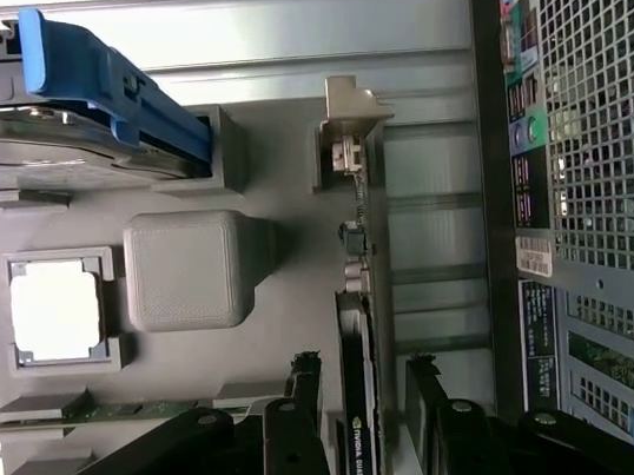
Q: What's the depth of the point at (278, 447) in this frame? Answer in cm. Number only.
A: 8.9
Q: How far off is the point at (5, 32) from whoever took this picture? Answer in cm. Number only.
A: 10.2
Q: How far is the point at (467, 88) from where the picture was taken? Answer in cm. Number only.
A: 25.0
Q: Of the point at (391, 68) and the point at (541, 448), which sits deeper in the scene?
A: point at (391, 68)
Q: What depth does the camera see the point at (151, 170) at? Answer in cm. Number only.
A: 18.0
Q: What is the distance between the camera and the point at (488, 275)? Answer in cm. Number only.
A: 24.0
